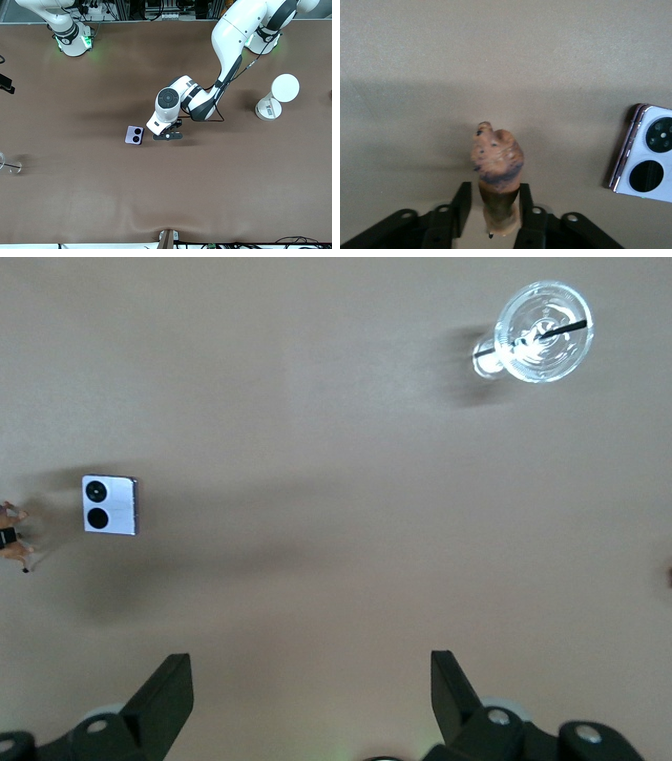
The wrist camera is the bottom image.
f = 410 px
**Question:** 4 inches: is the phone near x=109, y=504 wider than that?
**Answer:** nope

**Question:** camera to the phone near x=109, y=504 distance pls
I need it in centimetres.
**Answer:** 58.2 centimetres

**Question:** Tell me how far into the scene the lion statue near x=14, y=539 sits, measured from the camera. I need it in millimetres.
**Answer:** 591 millimetres

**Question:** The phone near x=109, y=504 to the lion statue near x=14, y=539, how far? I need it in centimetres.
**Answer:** 15.6 centimetres

